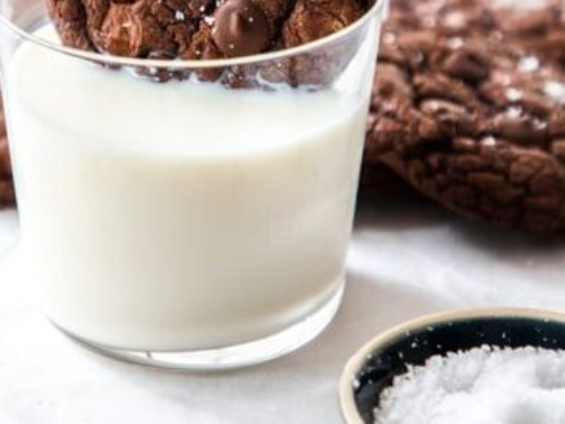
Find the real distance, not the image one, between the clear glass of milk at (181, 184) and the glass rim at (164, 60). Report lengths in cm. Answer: 3.0
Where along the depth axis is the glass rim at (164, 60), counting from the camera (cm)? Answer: 47.2
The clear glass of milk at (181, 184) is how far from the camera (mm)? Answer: 459
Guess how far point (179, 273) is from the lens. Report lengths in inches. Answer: 18.6
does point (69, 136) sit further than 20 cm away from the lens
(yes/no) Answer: Yes.
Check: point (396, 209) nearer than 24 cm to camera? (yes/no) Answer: No.
